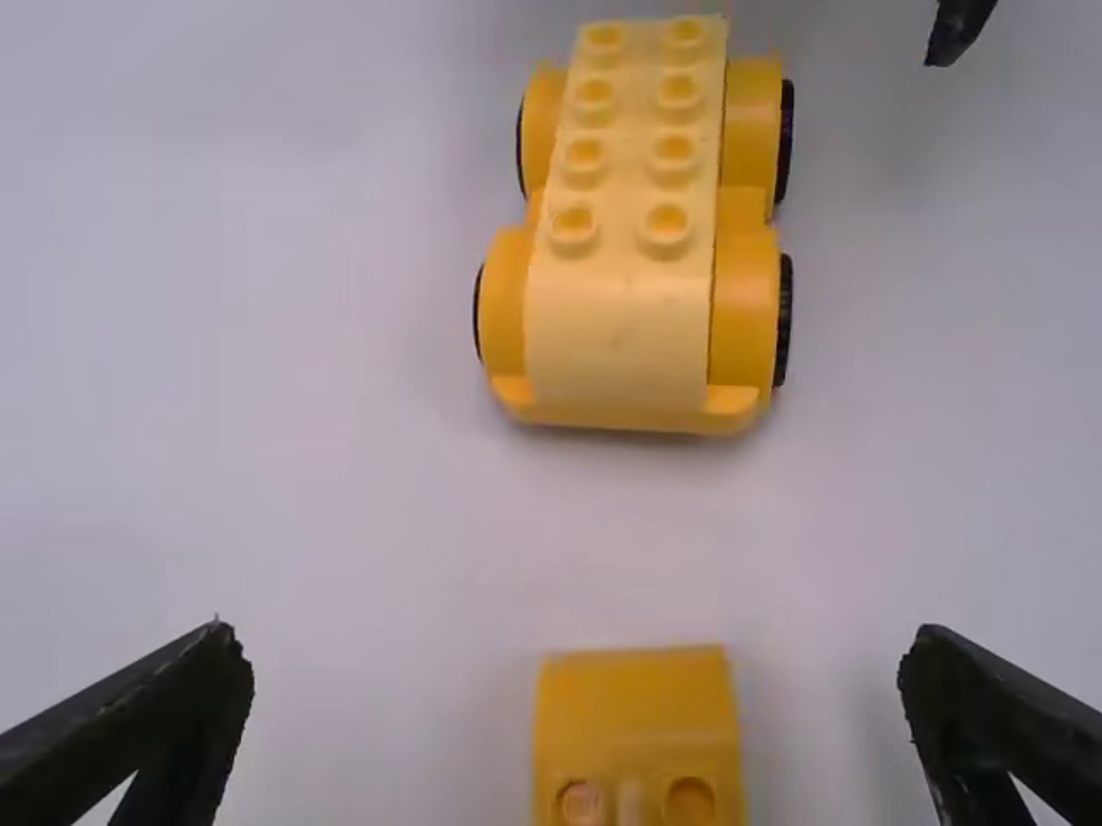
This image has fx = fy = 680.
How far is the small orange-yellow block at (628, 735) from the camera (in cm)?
10.2
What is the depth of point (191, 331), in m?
0.180
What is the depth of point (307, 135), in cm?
20.5
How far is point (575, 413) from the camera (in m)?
0.131
